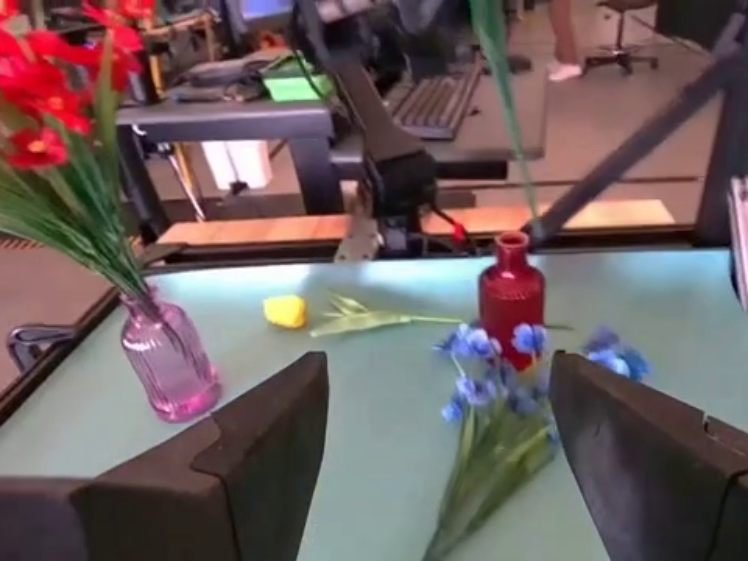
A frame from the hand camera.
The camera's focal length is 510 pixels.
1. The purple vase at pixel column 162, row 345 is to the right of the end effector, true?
Nope.
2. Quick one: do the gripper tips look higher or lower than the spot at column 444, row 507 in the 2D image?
The gripper tips are higher in the 2D image.
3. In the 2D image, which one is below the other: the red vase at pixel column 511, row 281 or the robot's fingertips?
The robot's fingertips appear below the red vase at pixel column 511, row 281 in the 2D image.
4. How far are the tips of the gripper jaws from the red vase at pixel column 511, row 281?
33.9 cm, roughly.
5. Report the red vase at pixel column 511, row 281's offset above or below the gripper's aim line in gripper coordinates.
In the tool frame, the vertical correction needed to align with the red vase at pixel column 511, row 281 is 9.0 cm down.
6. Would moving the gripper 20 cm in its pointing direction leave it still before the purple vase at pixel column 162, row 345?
Yep.
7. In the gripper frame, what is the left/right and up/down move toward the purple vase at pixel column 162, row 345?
Shift 21.2 cm to the left and 14.0 cm down.
